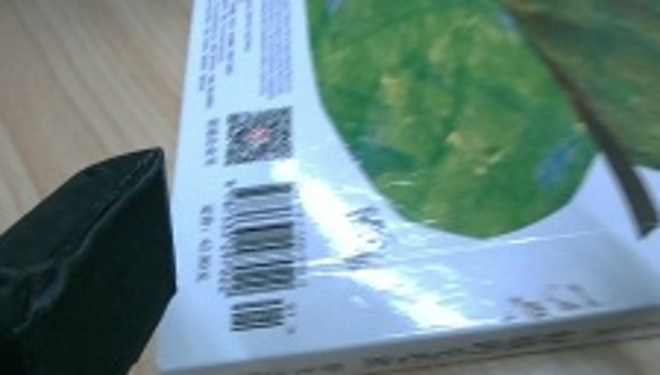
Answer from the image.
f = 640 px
Is the point at (74, 312) or the point at (344, 130) the nearer one?
The point at (74, 312)
What's the camera's distance to the point at (224, 183)? (Unit: centimetres) Say it as you would aloud.
Fourteen centimetres
Range to the point at (265, 101)? (Unit: centimetres) Say it as you would aloud.
Fifteen centimetres
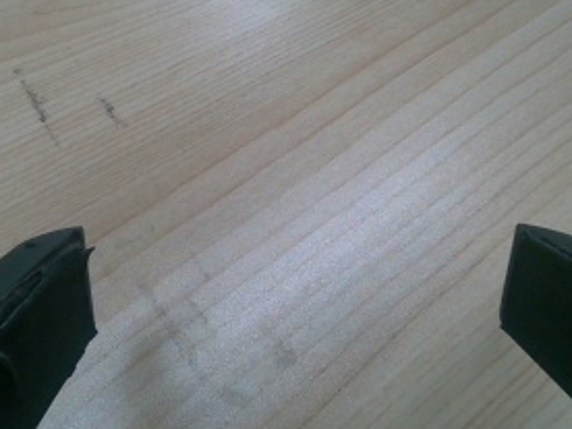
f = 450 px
Is the point at (131, 214) or the point at (229, 94) the nearer one?
The point at (131, 214)
What's the camera's distance to the point at (498, 407)? (Unit: centimetres) Say it as you would aloud.
Twelve centimetres
Range to the point at (328, 81)? (Unit: centimetres) Say it as you would aloud.
Sixteen centimetres
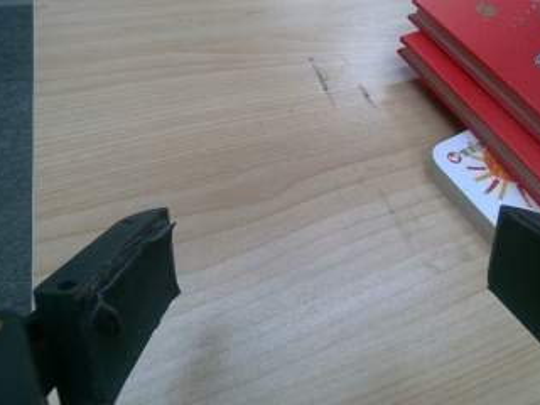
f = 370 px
Is the point at (151, 383) or the point at (167, 274) the nearer one?
The point at (167, 274)
What's the camera's distance to the point at (431, 341)? (Unit: centimetres) Say it as you would aloud.
Thirteen centimetres
Range to the point at (476, 27)? (Unit: centimetres) Say it as you would aloud.
Eighteen centimetres
